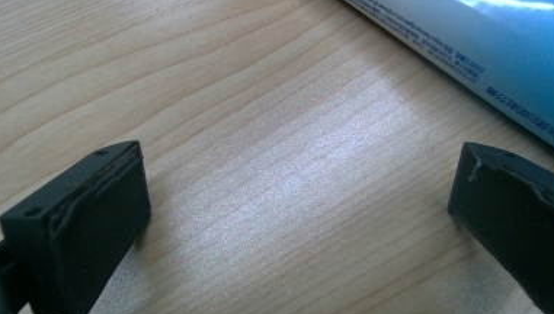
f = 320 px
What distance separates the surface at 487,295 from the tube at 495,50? 0.073 metres.
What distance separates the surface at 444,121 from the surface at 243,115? 0.071 metres.
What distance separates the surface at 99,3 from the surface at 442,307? 0.166 metres.
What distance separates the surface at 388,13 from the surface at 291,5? 0.041 metres.
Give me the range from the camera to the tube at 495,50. 0.096 metres.
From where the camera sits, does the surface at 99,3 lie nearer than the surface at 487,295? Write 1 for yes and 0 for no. 0
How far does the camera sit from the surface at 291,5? 0.132 metres.
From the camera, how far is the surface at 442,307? 0.088 metres.
